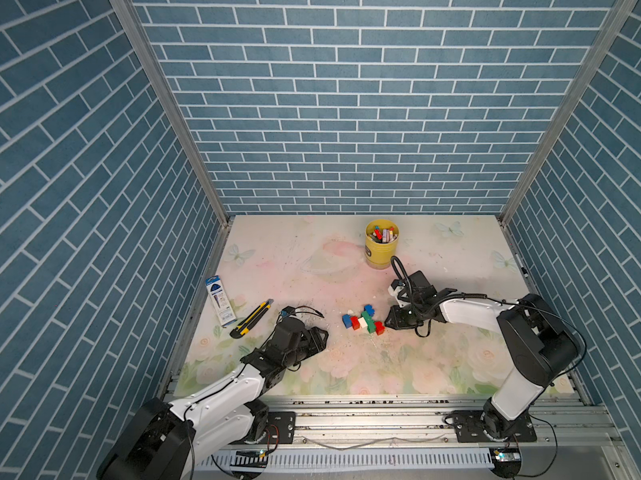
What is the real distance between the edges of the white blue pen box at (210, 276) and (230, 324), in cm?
19.7
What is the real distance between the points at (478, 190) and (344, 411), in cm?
92.5
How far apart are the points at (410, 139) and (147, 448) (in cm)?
99.5
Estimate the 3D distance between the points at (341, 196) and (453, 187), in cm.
44.0
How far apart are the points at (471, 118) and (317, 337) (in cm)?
82.1
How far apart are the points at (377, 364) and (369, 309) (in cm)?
16.6
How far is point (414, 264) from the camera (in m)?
1.093
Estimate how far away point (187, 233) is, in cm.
100.7
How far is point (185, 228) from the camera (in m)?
0.990
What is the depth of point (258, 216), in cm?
125.9
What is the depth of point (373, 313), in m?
0.952
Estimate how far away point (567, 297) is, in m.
0.917
